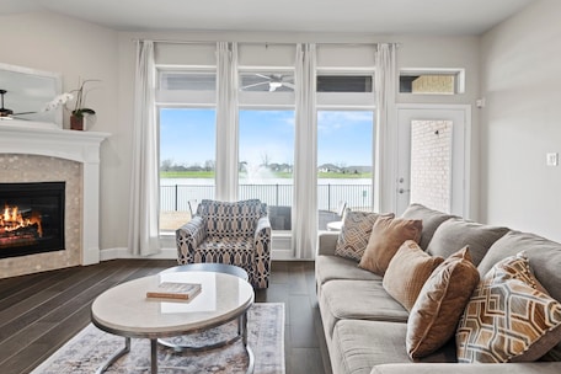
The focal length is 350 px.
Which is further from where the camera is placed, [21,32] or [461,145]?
[461,145]

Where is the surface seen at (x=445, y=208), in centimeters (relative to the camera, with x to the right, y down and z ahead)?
(223, 29, 470)

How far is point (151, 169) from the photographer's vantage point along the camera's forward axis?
454cm

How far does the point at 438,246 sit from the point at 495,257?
549mm

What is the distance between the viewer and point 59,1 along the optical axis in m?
3.78

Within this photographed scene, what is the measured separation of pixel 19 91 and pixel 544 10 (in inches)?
221

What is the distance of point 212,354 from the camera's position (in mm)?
2304

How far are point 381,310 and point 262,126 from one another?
3.23 metres

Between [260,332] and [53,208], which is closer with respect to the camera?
[260,332]

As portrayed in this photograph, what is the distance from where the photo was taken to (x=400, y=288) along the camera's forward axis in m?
1.95

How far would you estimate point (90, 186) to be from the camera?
4329mm

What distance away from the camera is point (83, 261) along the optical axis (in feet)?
14.1

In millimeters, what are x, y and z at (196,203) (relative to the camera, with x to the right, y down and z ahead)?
(-1127, 219, 4725)

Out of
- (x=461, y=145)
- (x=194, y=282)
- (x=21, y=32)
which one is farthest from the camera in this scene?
(x=461, y=145)

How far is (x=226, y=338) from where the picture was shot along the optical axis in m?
2.48

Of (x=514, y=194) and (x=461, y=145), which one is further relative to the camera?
(x=461, y=145)

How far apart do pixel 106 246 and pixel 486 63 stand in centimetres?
543

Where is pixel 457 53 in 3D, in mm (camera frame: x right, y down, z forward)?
(2345, -1774, 4571)

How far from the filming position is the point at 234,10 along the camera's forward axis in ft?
12.7

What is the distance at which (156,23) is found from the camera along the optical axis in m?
4.27

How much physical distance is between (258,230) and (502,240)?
88.7 inches

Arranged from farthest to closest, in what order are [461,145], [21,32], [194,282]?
[461,145]
[21,32]
[194,282]

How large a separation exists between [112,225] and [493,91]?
5138 mm
